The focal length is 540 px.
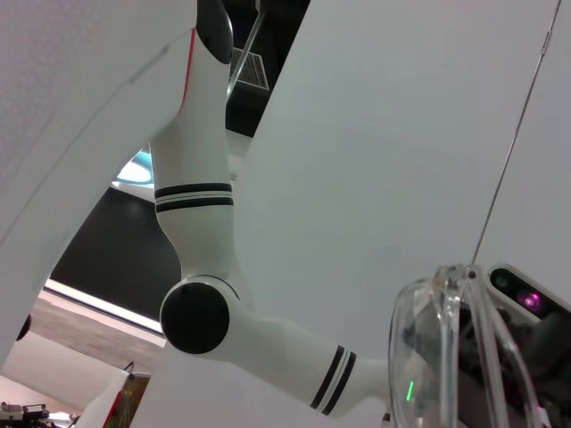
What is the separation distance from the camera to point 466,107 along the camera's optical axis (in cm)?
89.4

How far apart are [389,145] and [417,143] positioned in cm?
4.5

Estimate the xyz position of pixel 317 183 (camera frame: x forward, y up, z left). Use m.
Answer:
(0.875, 0.053, -0.042)

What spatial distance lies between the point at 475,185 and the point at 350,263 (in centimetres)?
23.2

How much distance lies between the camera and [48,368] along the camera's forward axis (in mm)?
3379

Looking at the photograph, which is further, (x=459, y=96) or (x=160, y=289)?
(x=160, y=289)

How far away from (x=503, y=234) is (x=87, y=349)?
13.852 feet

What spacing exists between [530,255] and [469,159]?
0.175m

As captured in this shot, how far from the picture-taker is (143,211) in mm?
4707

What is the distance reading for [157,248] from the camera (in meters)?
4.594

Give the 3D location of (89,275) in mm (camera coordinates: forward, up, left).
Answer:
(4621, -512, 1714)

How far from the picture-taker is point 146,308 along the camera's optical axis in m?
4.473

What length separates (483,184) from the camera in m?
0.852

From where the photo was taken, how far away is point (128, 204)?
15.560 feet

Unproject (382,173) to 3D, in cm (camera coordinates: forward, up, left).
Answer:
(87.1, 6.8, -14.6)

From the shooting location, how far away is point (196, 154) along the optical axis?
0.495 metres

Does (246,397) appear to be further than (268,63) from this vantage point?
No

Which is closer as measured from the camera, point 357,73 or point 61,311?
point 357,73

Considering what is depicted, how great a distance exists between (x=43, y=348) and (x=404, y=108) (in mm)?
3551

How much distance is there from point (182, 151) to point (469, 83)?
0.597 metres

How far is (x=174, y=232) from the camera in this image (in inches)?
19.90
